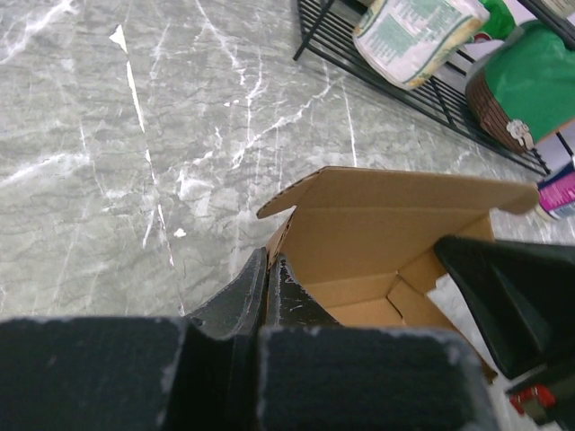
distant one of the box seen at (395, 224), pixel (249, 93) ... pixel (249, 93)
pixel (359, 220) z distance from camera (cm) ... 16.4
nearest pick (pixel (66, 69), pixel (48, 253)) ... pixel (48, 253)
depth of pixel (243, 182) (cm) ... 25.1
camera range to pixel (191, 305) (cm) ... 19.5
pixel (305, 31) depth estimate (cm) ... 38.1
